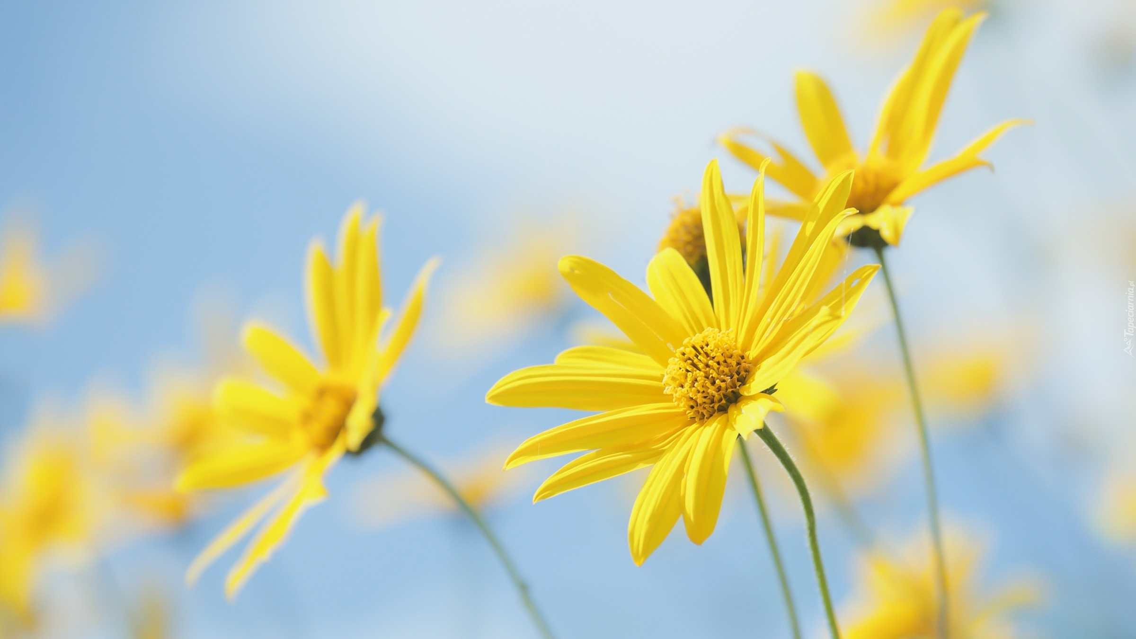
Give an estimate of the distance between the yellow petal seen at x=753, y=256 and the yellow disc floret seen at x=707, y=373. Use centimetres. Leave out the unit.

2.0

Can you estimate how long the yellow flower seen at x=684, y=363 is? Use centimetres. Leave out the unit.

6.9

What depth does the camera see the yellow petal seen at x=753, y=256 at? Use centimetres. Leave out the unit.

16.4

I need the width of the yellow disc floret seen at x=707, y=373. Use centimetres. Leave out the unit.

1.4

